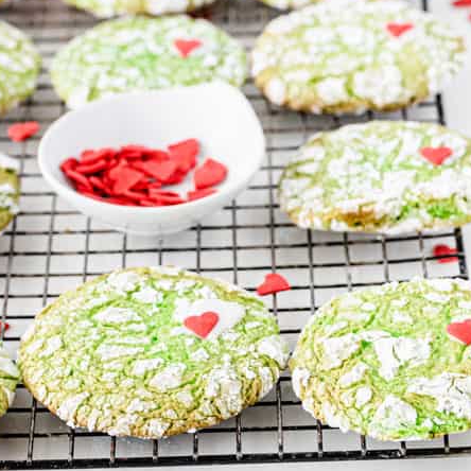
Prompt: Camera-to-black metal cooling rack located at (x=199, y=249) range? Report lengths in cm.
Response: 93.8

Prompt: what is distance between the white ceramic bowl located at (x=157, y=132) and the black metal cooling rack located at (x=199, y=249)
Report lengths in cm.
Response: 6.4

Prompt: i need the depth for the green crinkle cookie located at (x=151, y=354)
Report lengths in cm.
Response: 85.7

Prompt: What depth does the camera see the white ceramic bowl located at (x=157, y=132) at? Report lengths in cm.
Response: 97.5

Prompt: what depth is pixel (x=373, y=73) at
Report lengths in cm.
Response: 99.7

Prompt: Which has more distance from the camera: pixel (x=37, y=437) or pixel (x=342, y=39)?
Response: pixel (x=342, y=39)

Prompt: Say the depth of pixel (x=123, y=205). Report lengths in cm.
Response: 92.9

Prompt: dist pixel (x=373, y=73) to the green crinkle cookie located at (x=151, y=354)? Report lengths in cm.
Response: 20.3

